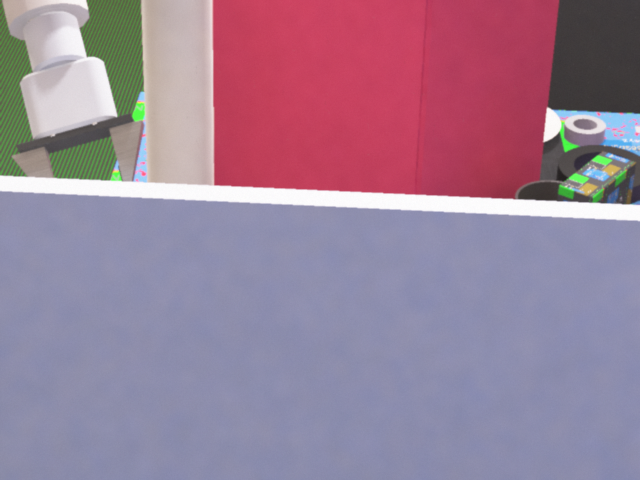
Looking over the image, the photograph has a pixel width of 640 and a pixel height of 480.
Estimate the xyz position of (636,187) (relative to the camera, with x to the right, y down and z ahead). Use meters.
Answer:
(0.386, -0.064, 1.914)

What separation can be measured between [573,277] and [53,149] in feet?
1.391

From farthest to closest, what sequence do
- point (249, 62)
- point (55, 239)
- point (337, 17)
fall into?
point (249, 62)
point (337, 17)
point (55, 239)

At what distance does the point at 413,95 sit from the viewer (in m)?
1.592

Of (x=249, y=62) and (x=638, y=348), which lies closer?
(x=638, y=348)

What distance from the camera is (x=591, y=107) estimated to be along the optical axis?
2.433 metres

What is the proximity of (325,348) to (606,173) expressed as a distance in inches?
23.36

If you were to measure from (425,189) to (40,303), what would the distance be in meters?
0.619

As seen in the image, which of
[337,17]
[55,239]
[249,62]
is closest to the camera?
[55,239]

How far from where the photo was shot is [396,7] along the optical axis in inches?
61.38

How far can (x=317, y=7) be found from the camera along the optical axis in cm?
162.5

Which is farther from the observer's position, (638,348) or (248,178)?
(248,178)

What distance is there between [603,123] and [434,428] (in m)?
0.990

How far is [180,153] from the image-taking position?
4.941ft

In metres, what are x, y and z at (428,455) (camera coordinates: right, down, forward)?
(0.081, 0.162, 1.178)

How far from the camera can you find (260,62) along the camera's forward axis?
5.610 feet

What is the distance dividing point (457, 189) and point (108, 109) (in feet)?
1.899

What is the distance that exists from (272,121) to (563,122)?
0.531m

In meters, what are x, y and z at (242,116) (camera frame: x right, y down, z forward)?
(-0.087, -0.139, 1.763)

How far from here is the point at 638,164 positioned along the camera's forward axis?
6.428ft

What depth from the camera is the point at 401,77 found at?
1592 millimetres

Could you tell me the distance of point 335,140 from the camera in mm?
1687
